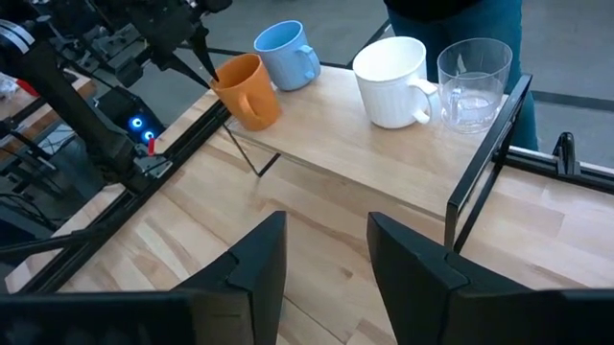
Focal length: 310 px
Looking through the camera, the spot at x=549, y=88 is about 168 cm away.
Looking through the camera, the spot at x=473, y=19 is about 92 cm away.
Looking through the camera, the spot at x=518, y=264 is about 41 cm away.
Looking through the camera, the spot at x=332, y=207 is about 56 cm away.
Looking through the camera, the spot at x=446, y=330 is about 6 cm away.
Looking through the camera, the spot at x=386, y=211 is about 52 cm away.
